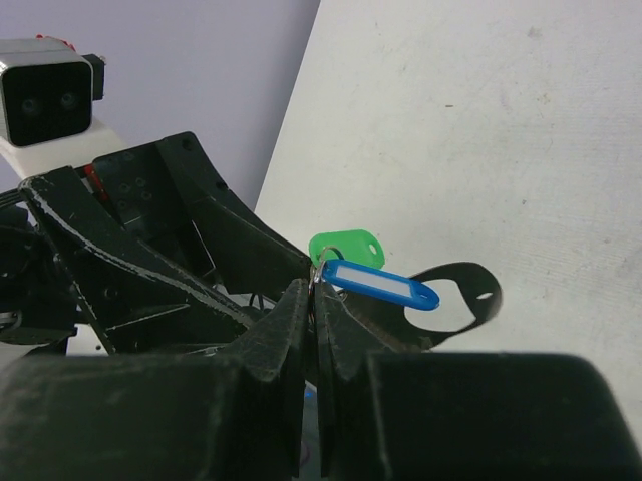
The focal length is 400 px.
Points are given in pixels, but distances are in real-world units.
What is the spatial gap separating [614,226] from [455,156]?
0.20 metres

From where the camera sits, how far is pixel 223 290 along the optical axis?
24.5 cm

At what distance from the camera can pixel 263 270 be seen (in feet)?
0.70

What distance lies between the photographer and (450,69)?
0.57 metres

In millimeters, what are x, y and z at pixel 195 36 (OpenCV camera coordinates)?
(-232, -380, 734)

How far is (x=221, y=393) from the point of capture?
35 millimetres

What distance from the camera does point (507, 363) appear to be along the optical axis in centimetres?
3.3

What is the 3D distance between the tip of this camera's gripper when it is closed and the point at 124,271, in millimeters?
92

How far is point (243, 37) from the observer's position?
796 mm

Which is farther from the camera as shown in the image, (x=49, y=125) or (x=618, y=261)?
(x=618, y=261)

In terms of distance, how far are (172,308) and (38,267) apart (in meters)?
0.13

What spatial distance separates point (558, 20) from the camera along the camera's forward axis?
47.1 centimetres

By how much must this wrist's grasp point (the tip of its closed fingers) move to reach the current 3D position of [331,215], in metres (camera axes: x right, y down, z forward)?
(0.024, -0.058, 0.523)

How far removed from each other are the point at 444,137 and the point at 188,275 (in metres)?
0.47

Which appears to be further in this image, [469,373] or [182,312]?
[182,312]

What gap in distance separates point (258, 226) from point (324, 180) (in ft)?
1.67

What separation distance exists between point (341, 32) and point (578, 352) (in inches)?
26.65

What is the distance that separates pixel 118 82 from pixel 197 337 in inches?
25.41

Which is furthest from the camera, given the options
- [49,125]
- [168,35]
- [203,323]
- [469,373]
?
[168,35]

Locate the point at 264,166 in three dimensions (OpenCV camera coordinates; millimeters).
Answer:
(-122, -162, 887)

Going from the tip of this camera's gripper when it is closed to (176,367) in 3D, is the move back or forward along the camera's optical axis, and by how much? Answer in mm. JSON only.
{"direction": "back", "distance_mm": 116}

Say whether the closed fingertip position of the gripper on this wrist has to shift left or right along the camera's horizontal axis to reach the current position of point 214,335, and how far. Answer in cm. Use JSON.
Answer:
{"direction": "left", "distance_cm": 4.3}

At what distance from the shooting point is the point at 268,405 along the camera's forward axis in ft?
0.16

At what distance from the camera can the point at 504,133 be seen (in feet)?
1.60

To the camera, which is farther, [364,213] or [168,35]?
[168,35]

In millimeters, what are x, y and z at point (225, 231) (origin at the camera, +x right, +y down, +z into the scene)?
(-51, -4, 217)

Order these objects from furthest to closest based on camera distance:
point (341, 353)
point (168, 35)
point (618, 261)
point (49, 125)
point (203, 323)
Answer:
point (168, 35)
point (618, 261)
point (49, 125)
point (203, 323)
point (341, 353)
